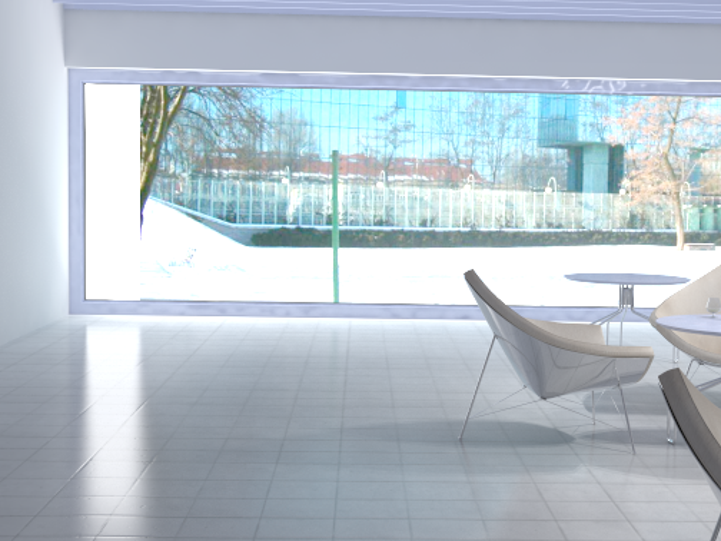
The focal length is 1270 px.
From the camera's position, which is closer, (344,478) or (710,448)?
(710,448)

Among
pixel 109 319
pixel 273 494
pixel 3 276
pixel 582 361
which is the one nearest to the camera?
pixel 273 494

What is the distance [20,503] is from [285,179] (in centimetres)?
784

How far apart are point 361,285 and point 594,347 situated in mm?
7032

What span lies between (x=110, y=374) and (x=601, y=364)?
3238mm

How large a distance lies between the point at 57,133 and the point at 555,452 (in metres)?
5.98

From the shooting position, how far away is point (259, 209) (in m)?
12.1

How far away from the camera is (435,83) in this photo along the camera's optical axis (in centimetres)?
1040

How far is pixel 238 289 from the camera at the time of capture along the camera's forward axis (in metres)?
12.2

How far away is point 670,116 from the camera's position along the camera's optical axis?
12039 mm

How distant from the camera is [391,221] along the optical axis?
12.1 metres

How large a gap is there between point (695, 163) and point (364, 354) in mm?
5154

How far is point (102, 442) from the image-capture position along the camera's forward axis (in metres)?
5.46

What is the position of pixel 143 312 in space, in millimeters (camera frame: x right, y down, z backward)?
(-1785, 349, -10532)

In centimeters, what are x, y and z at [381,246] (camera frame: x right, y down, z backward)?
(20, -22, -1214)

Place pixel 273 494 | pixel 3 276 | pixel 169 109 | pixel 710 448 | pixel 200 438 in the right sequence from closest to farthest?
pixel 710 448 < pixel 273 494 < pixel 200 438 < pixel 3 276 < pixel 169 109

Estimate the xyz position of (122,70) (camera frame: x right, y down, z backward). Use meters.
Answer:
(-1.93, -1.62, -10.39)

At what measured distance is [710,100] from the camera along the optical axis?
474 inches

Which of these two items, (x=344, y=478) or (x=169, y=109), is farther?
(x=169, y=109)

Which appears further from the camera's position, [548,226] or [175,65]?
[548,226]

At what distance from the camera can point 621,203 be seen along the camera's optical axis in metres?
12.1

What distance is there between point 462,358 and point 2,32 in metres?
3.72

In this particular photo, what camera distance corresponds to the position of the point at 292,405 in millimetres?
6408
